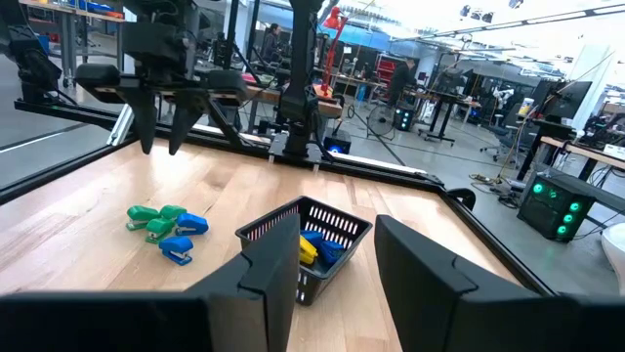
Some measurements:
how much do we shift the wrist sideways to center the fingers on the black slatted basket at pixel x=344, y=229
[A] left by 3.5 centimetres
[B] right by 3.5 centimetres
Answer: B
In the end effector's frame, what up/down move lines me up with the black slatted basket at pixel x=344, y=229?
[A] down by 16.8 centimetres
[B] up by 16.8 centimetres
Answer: A
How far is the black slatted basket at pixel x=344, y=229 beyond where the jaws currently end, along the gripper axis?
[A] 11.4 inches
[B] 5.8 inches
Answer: A
